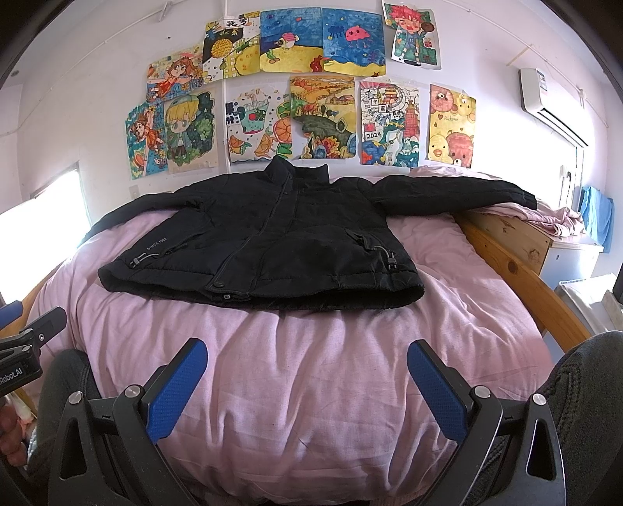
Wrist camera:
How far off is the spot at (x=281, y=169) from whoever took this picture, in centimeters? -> 77.6 cm.
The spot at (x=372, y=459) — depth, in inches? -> 6.1 in.
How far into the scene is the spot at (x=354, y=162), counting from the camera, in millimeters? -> 904 mm.
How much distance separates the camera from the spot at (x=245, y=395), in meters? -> 0.201 m.
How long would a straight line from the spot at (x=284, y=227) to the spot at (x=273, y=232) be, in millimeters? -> 39 mm.
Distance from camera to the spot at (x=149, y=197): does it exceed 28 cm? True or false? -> True.
